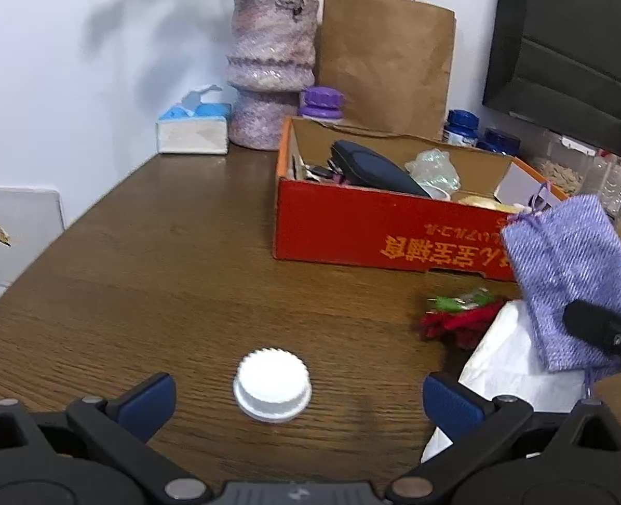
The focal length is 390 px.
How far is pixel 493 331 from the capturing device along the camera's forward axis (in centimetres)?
20.1

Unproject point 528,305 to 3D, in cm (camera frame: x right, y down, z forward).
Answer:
(12.2, 2.8, 19.2)

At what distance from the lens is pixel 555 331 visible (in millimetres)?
178

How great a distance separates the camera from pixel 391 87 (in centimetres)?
53.5

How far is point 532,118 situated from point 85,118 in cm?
80.8

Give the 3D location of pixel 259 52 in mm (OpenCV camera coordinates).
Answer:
(-68, -274, 478)

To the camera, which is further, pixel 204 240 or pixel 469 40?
pixel 469 40

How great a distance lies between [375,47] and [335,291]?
412 mm

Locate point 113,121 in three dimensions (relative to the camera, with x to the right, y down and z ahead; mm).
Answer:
(-383, -264, 665)

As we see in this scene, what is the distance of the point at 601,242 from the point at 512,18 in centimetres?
49.3

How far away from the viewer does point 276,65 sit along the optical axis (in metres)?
0.491

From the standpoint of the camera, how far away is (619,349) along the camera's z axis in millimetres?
131

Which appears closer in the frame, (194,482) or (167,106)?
(194,482)

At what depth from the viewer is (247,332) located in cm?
24.2

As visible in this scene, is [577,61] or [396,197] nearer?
[396,197]

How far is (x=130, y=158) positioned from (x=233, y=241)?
50.4 centimetres

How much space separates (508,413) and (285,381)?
129mm

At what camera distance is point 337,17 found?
0.511 meters

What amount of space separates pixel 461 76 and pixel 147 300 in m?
0.602

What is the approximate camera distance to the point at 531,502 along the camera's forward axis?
46mm

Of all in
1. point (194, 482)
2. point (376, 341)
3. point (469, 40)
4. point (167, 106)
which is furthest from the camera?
point (167, 106)

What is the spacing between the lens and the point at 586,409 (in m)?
0.075

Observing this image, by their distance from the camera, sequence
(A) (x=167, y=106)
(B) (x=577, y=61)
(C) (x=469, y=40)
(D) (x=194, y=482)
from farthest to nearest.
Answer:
(A) (x=167, y=106) > (C) (x=469, y=40) > (B) (x=577, y=61) > (D) (x=194, y=482)
